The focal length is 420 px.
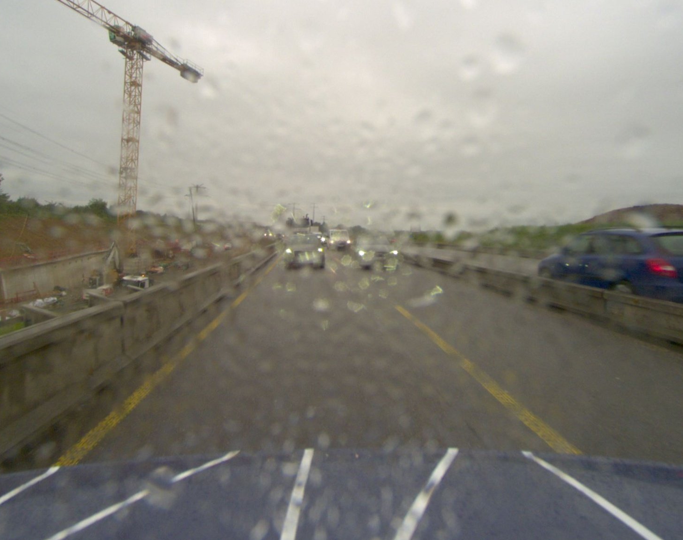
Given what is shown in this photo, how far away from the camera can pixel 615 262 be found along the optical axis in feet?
26.3

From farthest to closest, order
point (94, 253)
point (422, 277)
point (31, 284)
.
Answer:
1. point (94, 253)
2. point (31, 284)
3. point (422, 277)

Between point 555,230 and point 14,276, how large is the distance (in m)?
57.6

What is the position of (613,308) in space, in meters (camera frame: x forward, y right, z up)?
(6.90, 4.09, -0.55)

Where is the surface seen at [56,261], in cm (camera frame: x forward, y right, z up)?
(5586, -3968, 114)

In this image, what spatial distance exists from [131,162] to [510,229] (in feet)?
157

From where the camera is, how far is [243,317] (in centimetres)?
848

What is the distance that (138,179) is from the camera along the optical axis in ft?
179

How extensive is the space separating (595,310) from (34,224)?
78628 mm

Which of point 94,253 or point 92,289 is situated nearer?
point 92,289

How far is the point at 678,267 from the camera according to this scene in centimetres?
682

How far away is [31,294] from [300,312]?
176 ft

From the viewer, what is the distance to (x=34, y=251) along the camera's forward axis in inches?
2212

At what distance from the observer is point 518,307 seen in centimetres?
921

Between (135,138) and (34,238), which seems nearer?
(135,138)

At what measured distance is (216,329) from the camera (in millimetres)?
7405

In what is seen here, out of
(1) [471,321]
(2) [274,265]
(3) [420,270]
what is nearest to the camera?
(1) [471,321]

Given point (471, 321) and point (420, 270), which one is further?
point (420, 270)

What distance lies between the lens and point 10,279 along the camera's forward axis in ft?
154

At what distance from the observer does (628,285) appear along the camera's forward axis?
7.77 metres

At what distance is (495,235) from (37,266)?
55510 millimetres

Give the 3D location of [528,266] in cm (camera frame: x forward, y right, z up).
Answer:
(1811, 755, 19)

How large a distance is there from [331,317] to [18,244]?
6484 cm
